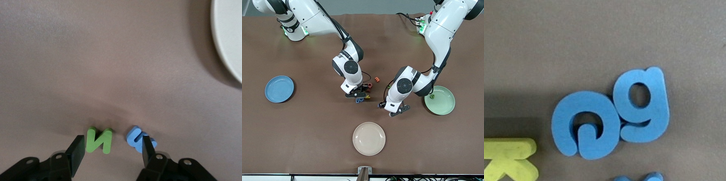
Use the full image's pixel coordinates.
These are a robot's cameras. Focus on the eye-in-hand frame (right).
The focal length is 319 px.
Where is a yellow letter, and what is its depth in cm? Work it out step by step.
Position in the image: (502, 159)
Opposite edges: (499, 137), (499, 179)
Size in pixels = 179 − 137 = 42 px
Real size ≈ 2.0 cm
Distance from the camera = focal length × real size / size in pixels = 319 × 2.0 / 42 = 15.2 cm
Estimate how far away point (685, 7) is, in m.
0.142
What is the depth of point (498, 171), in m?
0.149
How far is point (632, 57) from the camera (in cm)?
14.6
